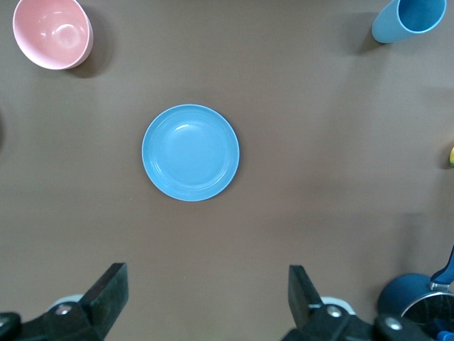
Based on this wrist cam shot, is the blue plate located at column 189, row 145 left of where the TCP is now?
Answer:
yep
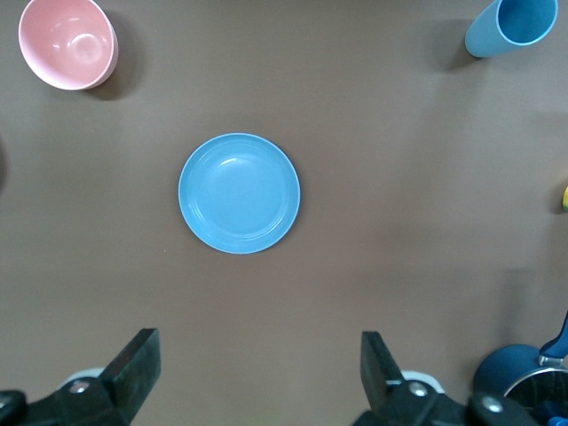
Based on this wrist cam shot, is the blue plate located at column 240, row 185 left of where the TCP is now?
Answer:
yep
